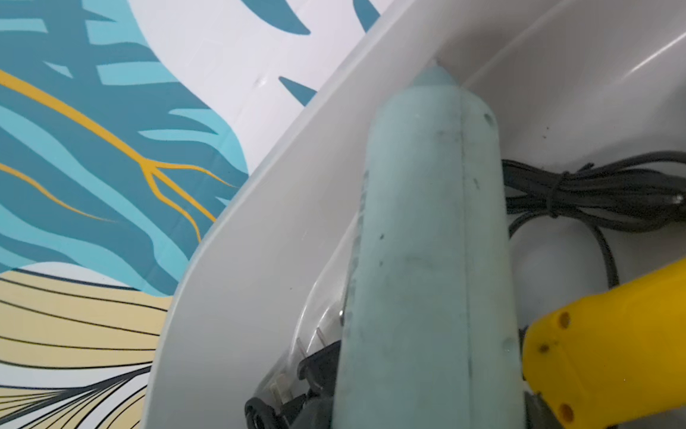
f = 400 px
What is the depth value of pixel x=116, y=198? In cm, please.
Roughly 23.9 centimeters

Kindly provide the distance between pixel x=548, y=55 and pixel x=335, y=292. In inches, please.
Roughly 6.9 inches

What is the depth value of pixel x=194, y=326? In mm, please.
Roughly 254 millimeters

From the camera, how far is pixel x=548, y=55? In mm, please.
Roughly 143 millimeters

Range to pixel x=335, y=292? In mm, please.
Roughly 260 millimeters

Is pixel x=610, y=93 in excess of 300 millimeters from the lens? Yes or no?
No

